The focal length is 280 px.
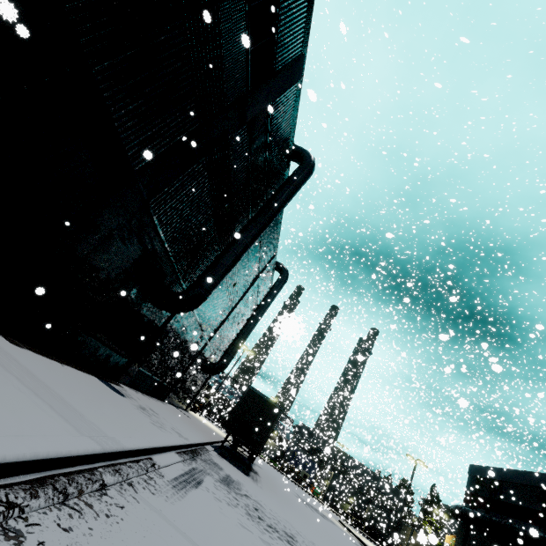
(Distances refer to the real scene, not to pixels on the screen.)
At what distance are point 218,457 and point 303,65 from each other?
65.3 feet

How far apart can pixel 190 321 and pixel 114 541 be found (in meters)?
14.4

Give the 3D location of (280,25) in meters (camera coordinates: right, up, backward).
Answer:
(0.27, 9.16, -10.44)

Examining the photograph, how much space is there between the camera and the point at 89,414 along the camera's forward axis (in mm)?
5581

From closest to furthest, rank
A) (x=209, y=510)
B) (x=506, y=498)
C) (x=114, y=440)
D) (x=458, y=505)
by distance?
1. (x=114, y=440)
2. (x=209, y=510)
3. (x=506, y=498)
4. (x=458, y=505)

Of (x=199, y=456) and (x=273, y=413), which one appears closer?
(x=199, y=456)

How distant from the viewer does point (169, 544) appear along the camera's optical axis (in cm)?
378

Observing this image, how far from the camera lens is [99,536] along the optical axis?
301cm

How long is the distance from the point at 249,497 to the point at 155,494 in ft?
24.1

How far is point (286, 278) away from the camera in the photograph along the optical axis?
2856cm

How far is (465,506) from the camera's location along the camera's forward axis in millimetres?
24509

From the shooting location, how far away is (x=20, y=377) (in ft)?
16.1

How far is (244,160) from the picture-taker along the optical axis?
43.0 feet

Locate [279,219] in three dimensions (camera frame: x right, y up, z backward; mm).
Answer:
(512, 4222, -22222)

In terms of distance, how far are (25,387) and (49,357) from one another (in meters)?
4.23

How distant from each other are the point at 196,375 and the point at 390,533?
43523 mm

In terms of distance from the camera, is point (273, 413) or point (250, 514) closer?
point (250, 514)

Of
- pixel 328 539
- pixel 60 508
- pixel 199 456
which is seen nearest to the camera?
pixel 60 508

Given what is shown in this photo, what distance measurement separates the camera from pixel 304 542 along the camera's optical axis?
9.67m

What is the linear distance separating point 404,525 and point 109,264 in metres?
47.1

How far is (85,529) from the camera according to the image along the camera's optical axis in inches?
117

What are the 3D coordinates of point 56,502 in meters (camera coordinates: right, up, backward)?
(-2.27, -2.40, -2.96)

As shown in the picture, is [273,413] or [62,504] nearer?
[62,504]
